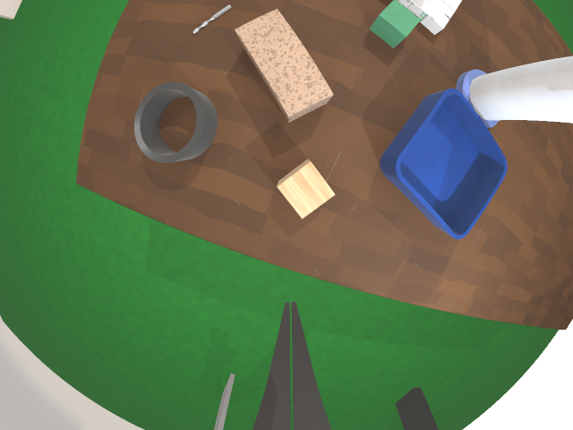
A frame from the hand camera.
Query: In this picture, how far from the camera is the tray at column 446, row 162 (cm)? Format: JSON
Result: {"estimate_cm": 27.5}
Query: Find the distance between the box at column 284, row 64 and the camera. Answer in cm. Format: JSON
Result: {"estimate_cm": 20.3}
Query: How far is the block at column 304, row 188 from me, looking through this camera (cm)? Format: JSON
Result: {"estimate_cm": 24.9}
